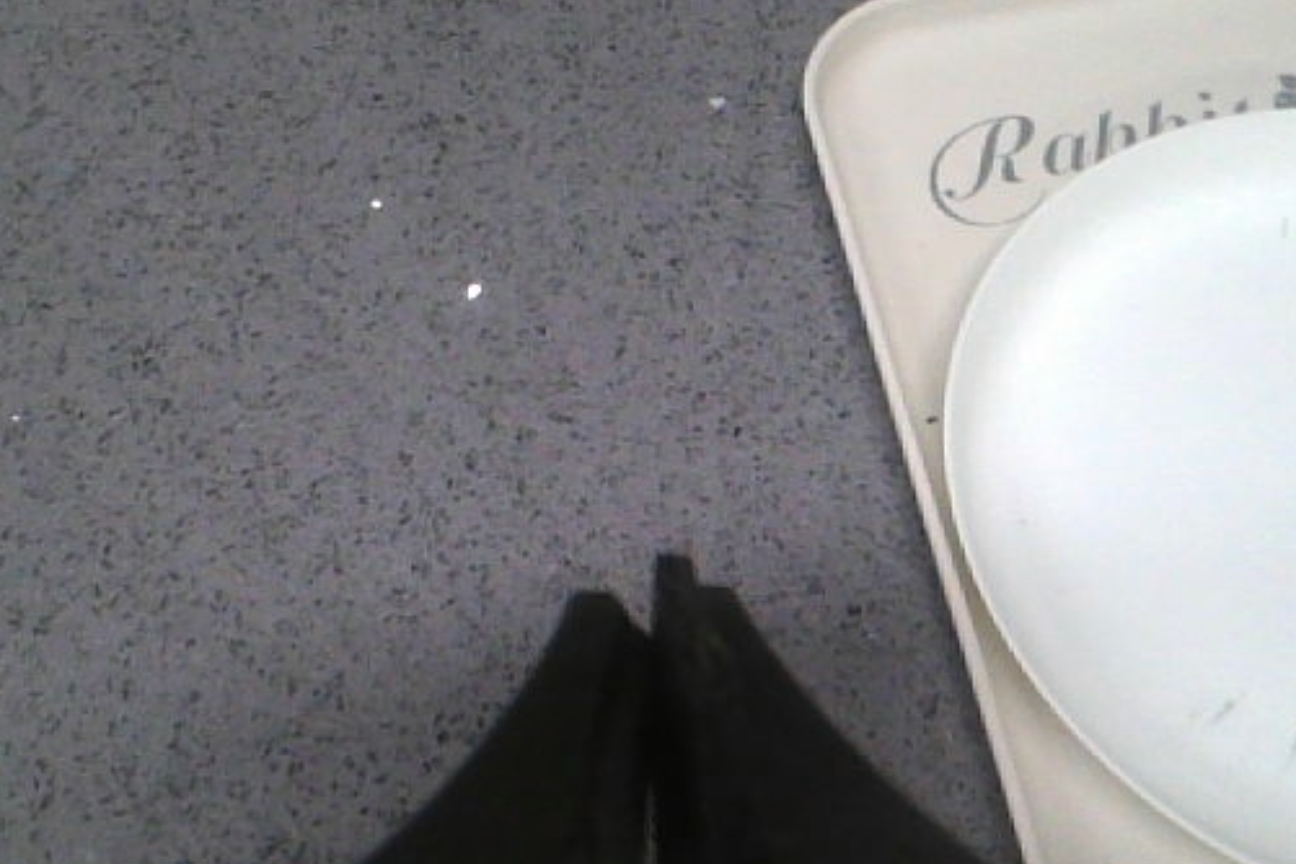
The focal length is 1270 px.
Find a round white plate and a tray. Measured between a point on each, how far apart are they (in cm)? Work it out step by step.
Round white plate: at (1209, 407), depth ≈ 29.2 cm
Tray: at (958, 97), depth ≈ 33.7 cm
Gap in the image plane ≈ 9.4 cm
Depth gap = 33.7 − 29.2 = 4.5 cm
Distance = √(gap in the image plane² + depth gap²) = √(9.4² + 4.5²) = 10.4 cm
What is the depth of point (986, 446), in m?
0.289
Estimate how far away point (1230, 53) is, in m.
0.339
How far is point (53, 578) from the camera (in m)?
0.290
